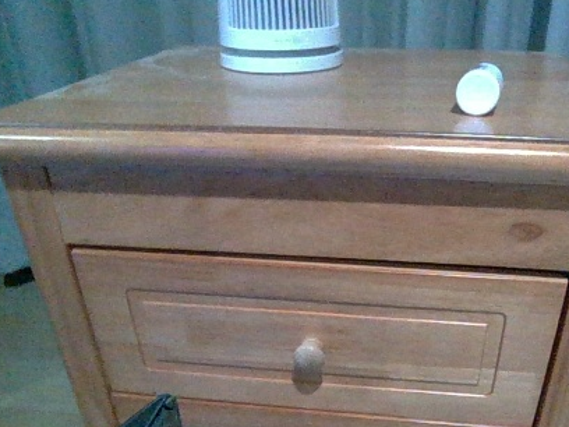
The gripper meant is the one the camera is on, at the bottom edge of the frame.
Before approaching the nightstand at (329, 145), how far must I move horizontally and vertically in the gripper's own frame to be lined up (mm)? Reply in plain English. The gripper should go 26 mm left and 25 mm down.
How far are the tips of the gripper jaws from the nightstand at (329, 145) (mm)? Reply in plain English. approx 271 mm
